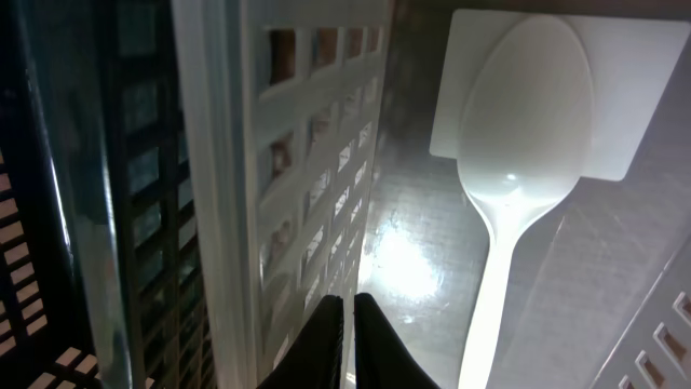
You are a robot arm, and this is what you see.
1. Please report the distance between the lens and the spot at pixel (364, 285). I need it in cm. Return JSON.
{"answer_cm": 15.8}
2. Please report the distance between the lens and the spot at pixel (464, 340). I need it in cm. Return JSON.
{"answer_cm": 15.8}
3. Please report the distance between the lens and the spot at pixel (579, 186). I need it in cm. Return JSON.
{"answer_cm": 11.5}
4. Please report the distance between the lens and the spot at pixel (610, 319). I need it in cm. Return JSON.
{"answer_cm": 13.9}
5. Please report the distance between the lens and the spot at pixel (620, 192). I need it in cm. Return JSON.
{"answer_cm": 11.4}
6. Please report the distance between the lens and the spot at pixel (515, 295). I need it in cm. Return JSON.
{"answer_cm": 13.9}
